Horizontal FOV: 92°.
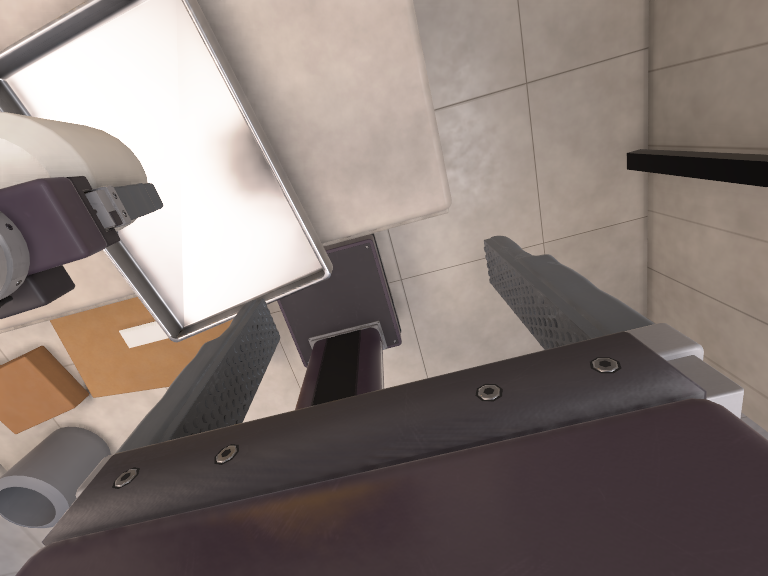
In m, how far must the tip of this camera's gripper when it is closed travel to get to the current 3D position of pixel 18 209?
0.21

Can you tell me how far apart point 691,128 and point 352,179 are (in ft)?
4.21

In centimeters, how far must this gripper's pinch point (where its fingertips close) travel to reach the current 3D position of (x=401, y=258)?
135.2

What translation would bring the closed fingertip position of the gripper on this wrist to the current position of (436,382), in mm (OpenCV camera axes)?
(14, 17, -113)

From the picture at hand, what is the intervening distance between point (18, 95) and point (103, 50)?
12.1cm

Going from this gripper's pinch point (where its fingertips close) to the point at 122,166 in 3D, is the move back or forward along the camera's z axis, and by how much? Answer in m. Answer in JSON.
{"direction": "forward", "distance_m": 0.133}

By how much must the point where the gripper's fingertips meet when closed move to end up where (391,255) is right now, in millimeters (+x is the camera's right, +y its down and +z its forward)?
(34, -135, 1338)

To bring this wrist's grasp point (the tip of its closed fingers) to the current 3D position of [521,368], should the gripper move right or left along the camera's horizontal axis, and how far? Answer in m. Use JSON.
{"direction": "right", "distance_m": 0.029}

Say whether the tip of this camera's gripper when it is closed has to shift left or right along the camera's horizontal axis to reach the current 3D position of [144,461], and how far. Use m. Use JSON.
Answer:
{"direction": "left", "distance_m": 0.045}

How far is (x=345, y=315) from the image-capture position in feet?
4.44

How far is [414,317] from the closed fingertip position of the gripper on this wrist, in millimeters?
1461

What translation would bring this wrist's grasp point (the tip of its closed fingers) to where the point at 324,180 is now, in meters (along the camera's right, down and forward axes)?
(-0.076, -0.144, 0.306)

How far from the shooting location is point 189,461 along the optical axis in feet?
0.23

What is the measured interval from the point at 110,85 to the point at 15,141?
264 millimetres

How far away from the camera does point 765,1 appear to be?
34.80 inches

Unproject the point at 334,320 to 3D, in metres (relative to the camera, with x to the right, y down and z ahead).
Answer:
(-0.182, 0.119, 1.359)

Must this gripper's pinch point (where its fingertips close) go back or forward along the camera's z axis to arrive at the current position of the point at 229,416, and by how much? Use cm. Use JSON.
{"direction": "back", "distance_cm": 5.7}

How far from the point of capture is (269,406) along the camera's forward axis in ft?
5.89

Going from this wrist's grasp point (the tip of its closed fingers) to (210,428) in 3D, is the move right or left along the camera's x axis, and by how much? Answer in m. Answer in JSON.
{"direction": "left", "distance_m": 0.051}

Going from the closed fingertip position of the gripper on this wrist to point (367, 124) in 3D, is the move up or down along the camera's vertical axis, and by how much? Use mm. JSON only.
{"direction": "up", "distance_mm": 208}
